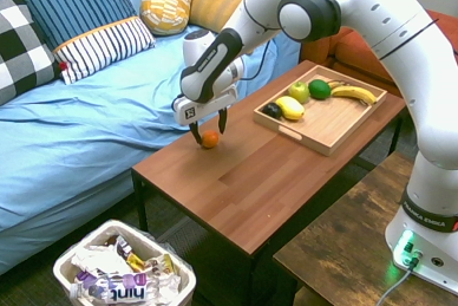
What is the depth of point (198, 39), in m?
1.202
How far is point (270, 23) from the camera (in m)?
0.988
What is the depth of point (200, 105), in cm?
132.7
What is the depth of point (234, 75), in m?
1.188
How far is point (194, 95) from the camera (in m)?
1.148
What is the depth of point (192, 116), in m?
1.327
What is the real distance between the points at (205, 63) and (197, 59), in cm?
14.1
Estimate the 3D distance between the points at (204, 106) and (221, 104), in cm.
5.6
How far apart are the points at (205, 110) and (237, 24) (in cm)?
38.4
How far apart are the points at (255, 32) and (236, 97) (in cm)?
39.6
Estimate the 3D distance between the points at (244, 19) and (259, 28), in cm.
3.7
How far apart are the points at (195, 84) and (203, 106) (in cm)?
20.9
